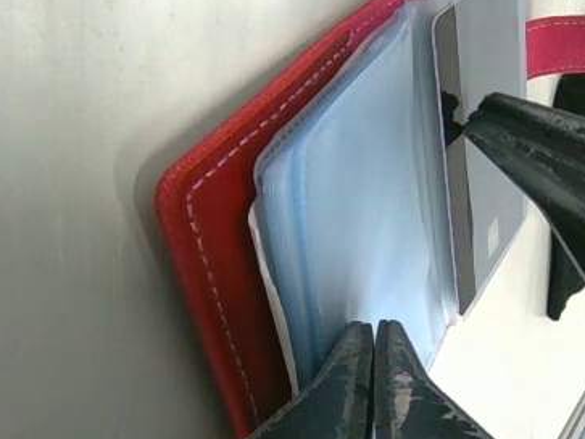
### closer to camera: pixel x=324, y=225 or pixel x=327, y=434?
pixel x=327, y=434

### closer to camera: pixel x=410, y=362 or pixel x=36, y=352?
pixel x=36, y=352

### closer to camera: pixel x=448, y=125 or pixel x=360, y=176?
pixel x=360, y=176

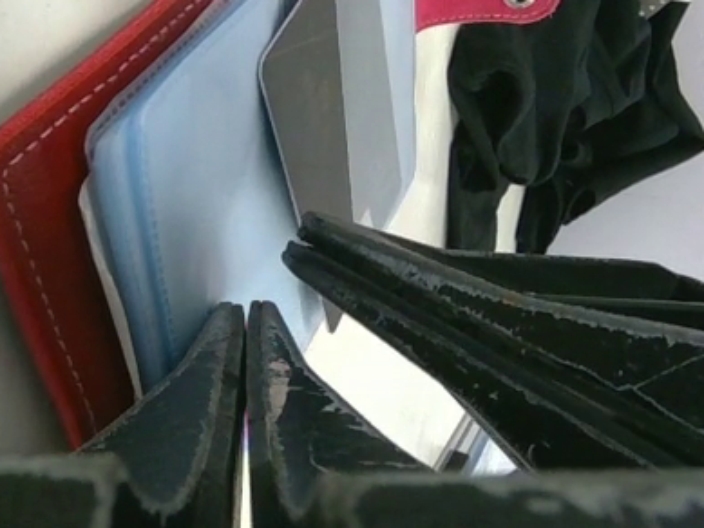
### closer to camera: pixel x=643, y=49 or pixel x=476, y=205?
pixel x=476, y=205

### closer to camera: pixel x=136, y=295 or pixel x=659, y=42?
pixel x=136, y=295

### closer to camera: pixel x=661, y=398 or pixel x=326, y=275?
pixel x=661, y=398

